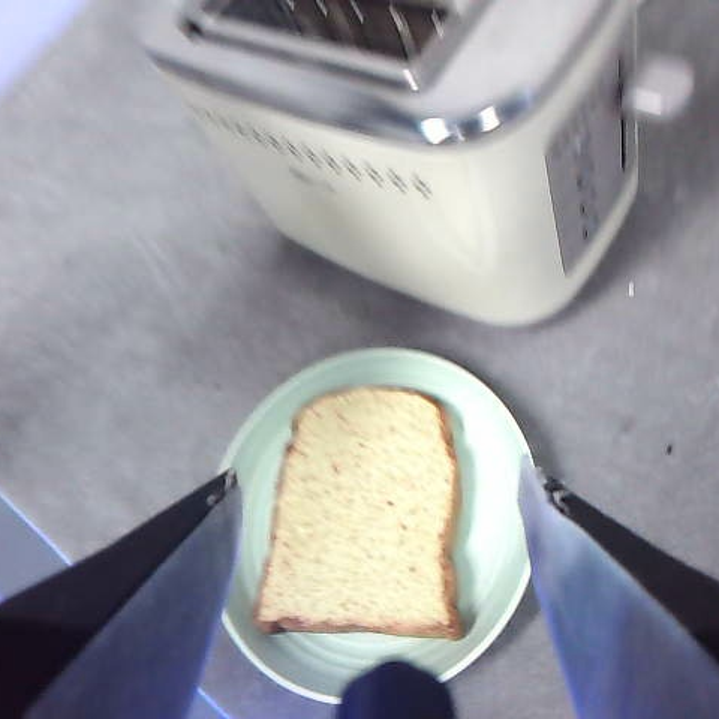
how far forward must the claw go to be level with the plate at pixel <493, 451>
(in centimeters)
Approximately 22.7 cm.
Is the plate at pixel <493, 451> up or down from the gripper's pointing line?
Down.
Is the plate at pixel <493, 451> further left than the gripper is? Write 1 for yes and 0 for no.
0
